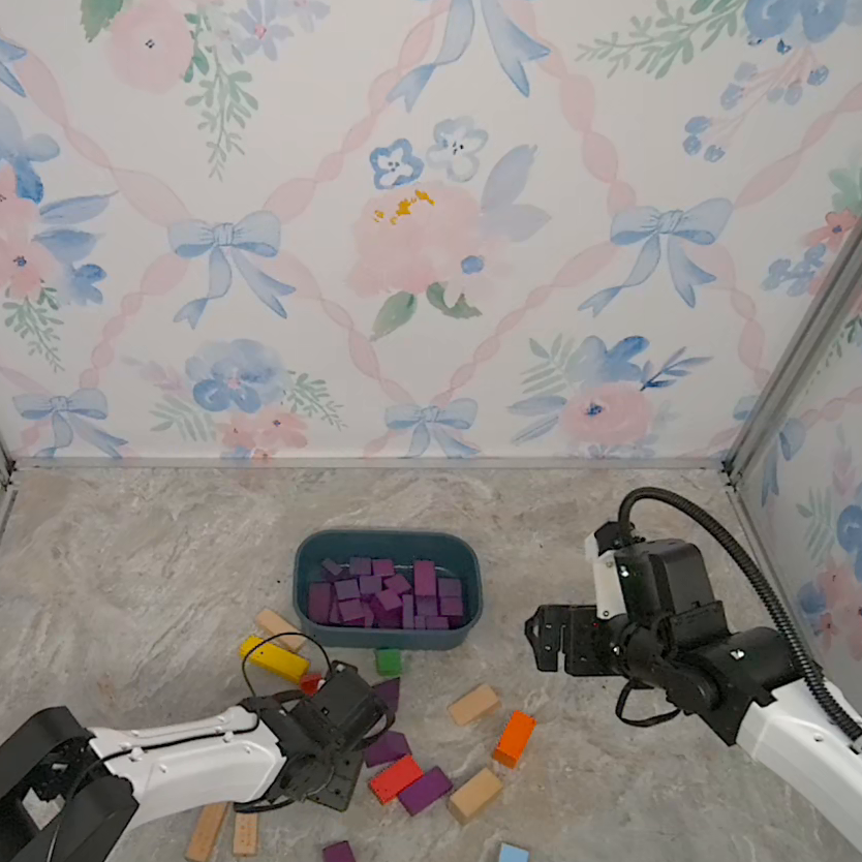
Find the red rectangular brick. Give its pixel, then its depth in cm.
(386, 784), 90.3 cm
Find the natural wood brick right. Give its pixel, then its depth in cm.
(483, 701), 96.5 cm
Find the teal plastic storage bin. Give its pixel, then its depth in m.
(386, 589), 1.041 m
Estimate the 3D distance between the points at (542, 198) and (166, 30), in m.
0.465
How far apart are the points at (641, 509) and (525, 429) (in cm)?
21.5
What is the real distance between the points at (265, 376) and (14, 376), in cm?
36.8
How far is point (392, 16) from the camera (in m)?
0.796
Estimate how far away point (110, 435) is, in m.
1.225
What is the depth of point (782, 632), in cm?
53.0
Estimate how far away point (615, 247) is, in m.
0.991
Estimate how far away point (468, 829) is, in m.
0.875
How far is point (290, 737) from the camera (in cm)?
67.1
